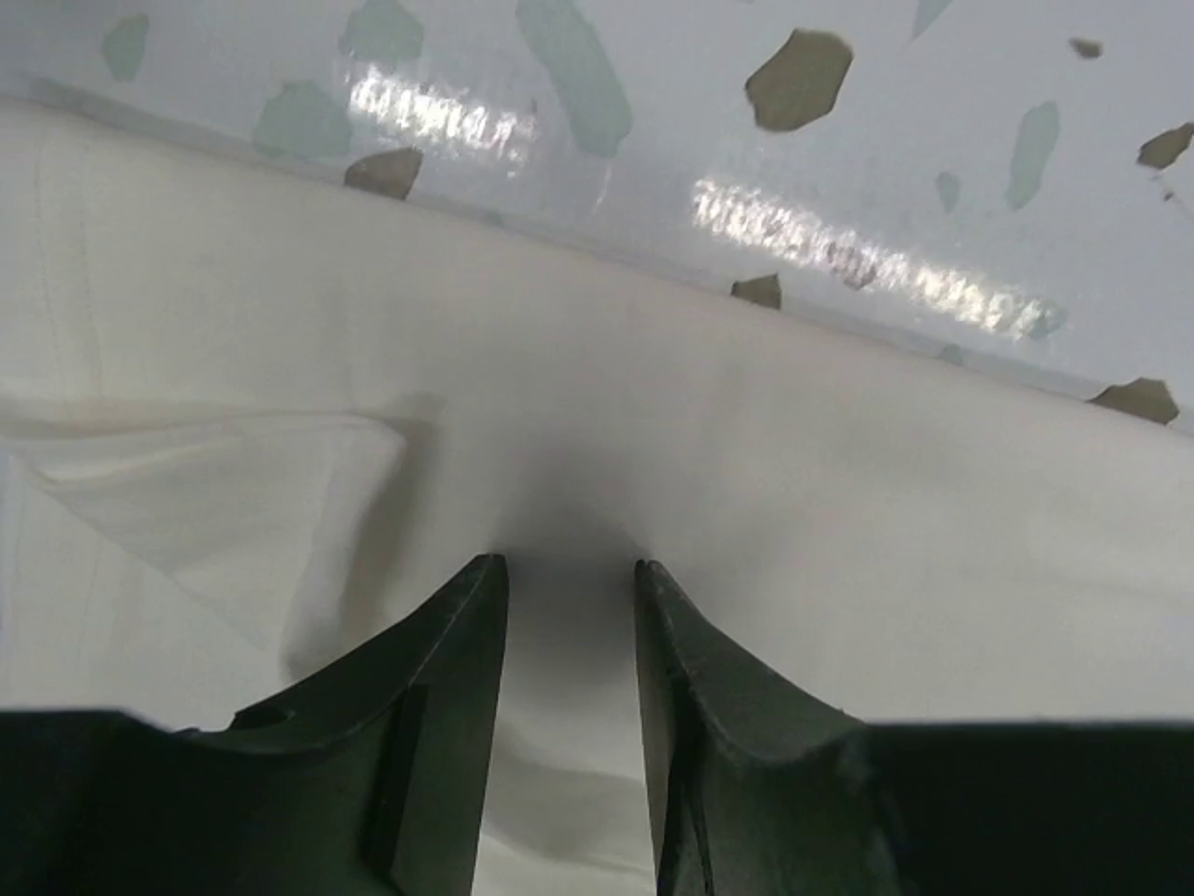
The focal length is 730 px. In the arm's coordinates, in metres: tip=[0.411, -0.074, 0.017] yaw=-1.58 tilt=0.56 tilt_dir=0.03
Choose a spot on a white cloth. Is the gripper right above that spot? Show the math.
White cloth: pixel (930, 540)
Spot straight below the gripper: (569, 567)
Gap right in the picture ≈ 0.074 m
Gap up in the picture ≈ 0.007 m
Picture right, in the arm's axes = (cos(yaw), sin(yaw)) = (cos(-1.58), sin(-1.58)) = (-0.009, -1.000)
Picture up, in the arm's axes = (-sin(yaw), cos(yaw)) = (1.000, -0.009)
Move = gap right × picture right + gap up × picture up = 0.074 × (-0.009, -1.000) + 0.007 × (1.000, -0.009) = (0.006, -0.074) m
New position = tip + move = (0.411, -0.074) + (0.006, -0.074) = (0.417, -0.148) m
Length of the move = √(0.006² + (-0.074)²) = 0.074 m
Lined up (within 0.02 m)? 0.074 ≥ 0.02, so no
